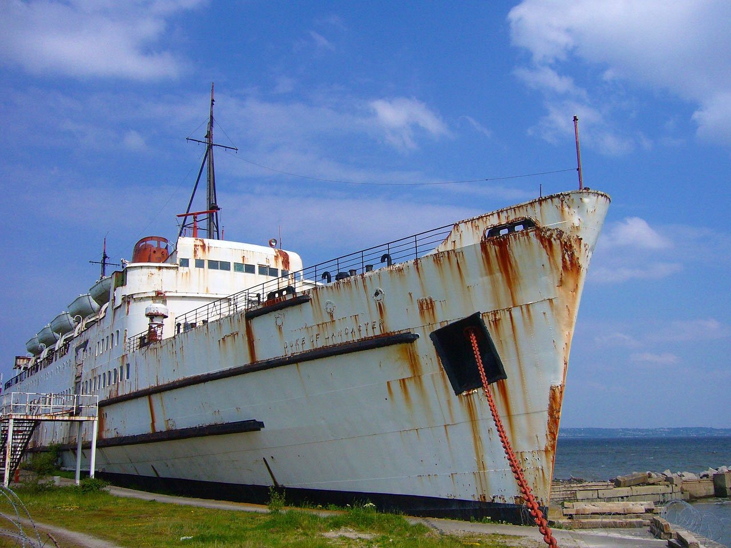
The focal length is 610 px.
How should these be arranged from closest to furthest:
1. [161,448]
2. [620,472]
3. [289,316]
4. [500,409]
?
[500,409], [289,316], [161,448], [620,472]

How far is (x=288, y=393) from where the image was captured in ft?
40.0

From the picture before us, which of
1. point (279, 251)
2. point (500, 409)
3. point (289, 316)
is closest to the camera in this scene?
point (500, 409)

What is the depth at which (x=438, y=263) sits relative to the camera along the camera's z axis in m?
10.8

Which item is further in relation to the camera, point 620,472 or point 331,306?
point 620,472

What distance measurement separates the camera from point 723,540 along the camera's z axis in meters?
13.3

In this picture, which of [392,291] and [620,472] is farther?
[620,472]

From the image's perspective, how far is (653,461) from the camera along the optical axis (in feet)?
188

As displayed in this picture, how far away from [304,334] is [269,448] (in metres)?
2.56

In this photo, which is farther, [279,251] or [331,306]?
[279,251]

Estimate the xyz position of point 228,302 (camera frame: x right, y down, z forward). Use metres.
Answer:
(-3.65, 0.77, 16.23)

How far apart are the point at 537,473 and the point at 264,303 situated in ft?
21.1

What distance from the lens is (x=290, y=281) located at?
1789 centimetres

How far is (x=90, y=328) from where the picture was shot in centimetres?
2183

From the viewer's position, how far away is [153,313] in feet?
54.4

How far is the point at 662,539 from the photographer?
408 inches

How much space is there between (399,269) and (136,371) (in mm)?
9911

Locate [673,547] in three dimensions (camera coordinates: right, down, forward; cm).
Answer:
(472, 419, 937)

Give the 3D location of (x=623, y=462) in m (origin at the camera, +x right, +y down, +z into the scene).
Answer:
(25.10, 18.28, 59.28)

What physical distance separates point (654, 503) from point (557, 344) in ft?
43.5

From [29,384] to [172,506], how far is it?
20604mm

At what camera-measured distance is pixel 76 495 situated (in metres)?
14.8

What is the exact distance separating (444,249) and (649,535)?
623 cm
